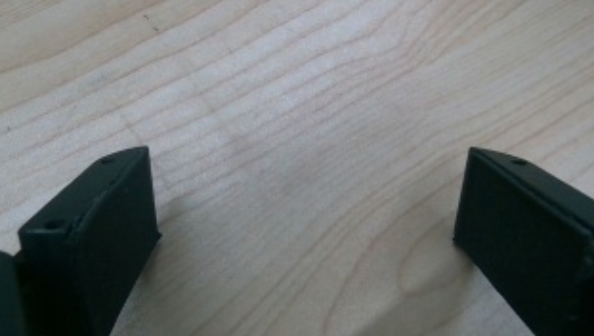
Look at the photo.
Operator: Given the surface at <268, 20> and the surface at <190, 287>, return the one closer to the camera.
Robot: surface at <190, 287>
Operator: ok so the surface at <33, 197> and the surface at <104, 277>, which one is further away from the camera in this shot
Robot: surface at <33, 197>
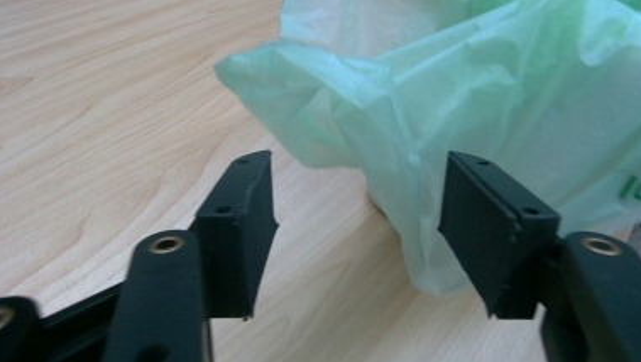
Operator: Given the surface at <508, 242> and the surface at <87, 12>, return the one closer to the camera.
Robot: surface at <508, 242>
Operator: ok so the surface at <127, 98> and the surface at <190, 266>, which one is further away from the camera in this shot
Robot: surface at <127, 98>
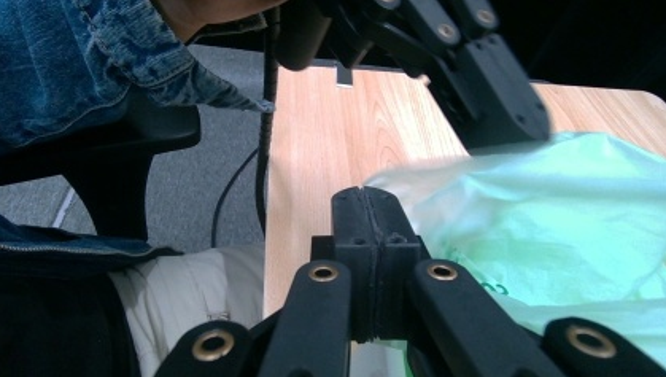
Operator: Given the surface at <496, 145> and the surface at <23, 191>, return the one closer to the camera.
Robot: surface at <496, 145>
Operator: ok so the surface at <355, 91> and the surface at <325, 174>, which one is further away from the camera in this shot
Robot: surface at <355, 91>
